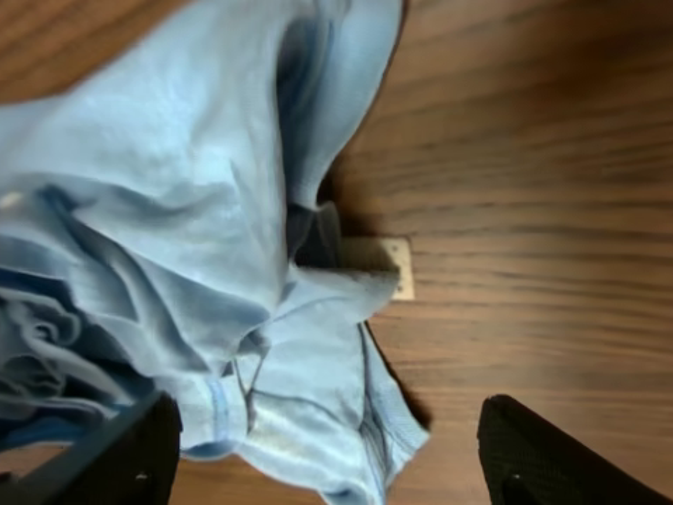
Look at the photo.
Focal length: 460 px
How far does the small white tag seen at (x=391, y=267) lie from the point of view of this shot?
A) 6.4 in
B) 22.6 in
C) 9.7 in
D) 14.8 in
A
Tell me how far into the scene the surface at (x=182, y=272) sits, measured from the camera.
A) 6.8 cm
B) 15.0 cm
B
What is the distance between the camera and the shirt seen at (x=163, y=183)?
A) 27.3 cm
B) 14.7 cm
B
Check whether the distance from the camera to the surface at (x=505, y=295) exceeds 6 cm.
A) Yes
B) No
A
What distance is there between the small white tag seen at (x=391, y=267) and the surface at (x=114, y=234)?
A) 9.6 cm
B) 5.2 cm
A
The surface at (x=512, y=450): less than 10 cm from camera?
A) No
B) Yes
B
